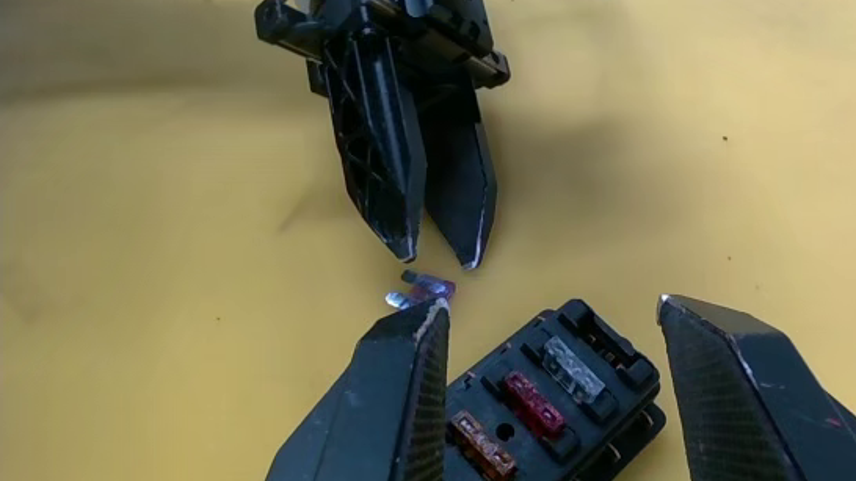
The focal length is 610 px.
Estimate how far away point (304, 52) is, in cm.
20.7
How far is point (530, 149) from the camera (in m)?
0.248
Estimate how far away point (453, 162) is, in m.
0.233
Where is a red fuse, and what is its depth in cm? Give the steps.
Position in the image: (535, 409)
Edges: (505, 378), (557, 435)
Span in the image = √((557 − 505)² + (435 − 378)²) = 77 px
Real span ≈ 2.1 cm
Distance from the camera = focal length × real span ÷ span in the image = 610 × 2.1 ÷ 77 = 16.6 cm
